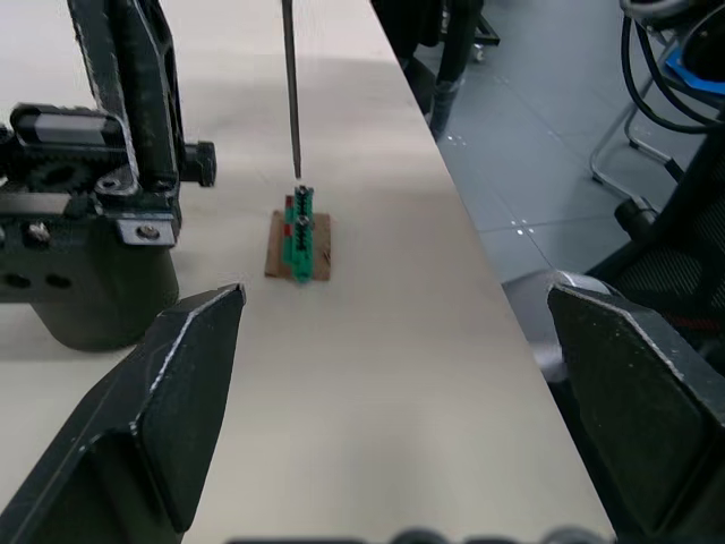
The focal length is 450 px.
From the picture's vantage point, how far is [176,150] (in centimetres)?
12.3

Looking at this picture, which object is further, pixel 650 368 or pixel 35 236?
pixel 35 236

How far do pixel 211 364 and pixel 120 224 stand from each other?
6.2 cm

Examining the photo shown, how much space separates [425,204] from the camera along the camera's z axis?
235mm

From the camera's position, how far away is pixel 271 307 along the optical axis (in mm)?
182

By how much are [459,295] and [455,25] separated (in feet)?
2.215

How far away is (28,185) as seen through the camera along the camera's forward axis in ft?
0.413

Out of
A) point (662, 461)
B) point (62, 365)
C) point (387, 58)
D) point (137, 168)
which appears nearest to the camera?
point (662, 461)

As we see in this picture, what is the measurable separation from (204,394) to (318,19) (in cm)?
37.8

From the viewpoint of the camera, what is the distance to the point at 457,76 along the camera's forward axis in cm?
78.9

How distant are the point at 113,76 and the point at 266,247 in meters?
0.109

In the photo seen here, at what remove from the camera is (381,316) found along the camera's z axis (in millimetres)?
186

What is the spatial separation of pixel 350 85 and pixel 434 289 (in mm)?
180

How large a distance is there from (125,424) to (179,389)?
0.012m

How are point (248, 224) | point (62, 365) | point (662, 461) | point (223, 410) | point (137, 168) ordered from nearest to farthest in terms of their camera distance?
point (662, 461), point (223, 410), point (137, 168), point (62, 365), point (248, 224)

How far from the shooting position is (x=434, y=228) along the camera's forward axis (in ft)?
0.735

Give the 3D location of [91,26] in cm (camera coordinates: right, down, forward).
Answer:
(-5.8, -5.2, 9.5)

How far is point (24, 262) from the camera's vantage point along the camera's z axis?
0.367 feet

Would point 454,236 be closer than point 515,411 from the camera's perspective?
No

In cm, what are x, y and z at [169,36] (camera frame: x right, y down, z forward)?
(-4.8, -5.8, 11.0)

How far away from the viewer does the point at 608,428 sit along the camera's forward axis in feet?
0.251

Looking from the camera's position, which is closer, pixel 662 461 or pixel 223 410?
pixel 662 461

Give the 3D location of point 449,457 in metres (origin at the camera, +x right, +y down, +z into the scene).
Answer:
(0.030, 0.064, 0.151)
